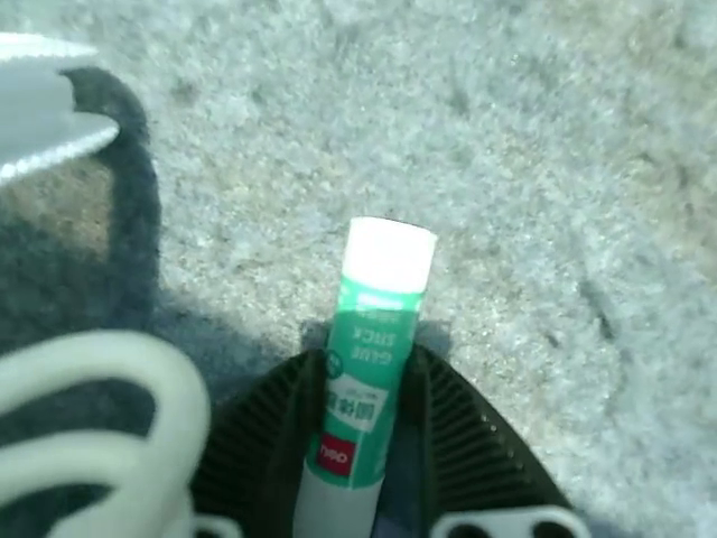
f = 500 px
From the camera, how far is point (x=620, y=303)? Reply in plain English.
Point (x=620, y=303) appears at a camera distance of 124 mm.
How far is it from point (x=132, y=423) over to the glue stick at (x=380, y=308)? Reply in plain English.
A string stretched from point (x=132, y=423) to the glue stick at (x=380, y=308) would measure 76 mm.
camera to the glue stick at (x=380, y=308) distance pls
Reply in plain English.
The distance from the camera to the glue stick at (x=380, y=308) is 112 mm.
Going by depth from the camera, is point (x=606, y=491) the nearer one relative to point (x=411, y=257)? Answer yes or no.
no
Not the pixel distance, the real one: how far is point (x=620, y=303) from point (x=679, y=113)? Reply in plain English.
distance from point (x=620, y=303) to point (x=679, y=113) is roughly 46 mm
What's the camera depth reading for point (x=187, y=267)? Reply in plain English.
The camera's distance to point (x=187, y=267) comes out to 126 mm.
